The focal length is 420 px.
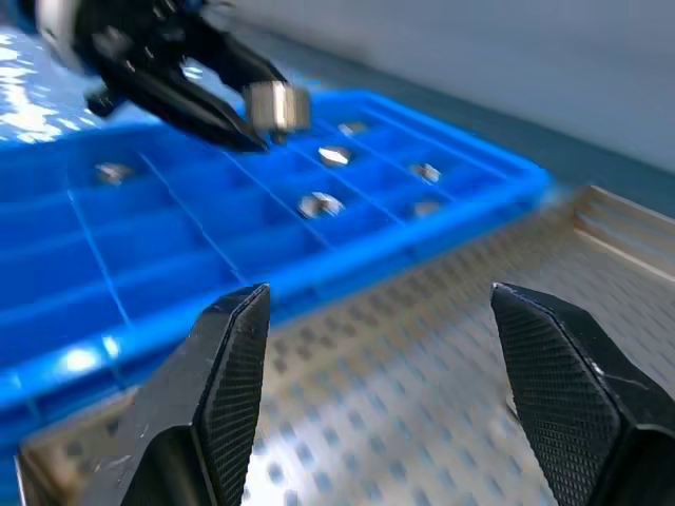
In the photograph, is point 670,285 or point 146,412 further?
point 670,285

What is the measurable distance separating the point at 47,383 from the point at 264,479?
0.295 feet

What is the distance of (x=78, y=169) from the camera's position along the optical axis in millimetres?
310

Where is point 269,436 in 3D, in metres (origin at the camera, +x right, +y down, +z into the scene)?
(-0.028, 0.082, 0.184)

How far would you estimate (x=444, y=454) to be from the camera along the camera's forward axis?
0.185 metres

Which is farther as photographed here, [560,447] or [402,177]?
[402,177]

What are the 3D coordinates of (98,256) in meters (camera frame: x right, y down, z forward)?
(-0.133, 0.002, 0.236)

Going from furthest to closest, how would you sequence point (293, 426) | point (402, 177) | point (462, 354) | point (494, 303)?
point (402, 177) → point (462, 354) → point (293, 426) → point (494, 303)

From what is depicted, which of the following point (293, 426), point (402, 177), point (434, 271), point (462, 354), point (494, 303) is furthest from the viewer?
point (402, 177)

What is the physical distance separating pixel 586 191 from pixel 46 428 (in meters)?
0.400

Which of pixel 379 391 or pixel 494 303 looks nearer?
pixel 494 303

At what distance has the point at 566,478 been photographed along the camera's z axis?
7.0 centimetres

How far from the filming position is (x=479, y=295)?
0.269 metres

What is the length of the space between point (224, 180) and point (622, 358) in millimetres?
296

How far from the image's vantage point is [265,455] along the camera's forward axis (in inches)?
7.00

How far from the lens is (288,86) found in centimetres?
21.1

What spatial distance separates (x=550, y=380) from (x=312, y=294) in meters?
0.161

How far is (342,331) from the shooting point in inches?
9.18

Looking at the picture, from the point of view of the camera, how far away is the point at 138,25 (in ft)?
0.667

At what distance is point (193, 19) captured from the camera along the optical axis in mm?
228

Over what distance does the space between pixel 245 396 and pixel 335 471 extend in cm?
12.0

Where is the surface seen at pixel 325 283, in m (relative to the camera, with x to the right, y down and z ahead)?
(-0.003, 0.016, 0.230)

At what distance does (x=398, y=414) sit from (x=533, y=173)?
0.788 feet
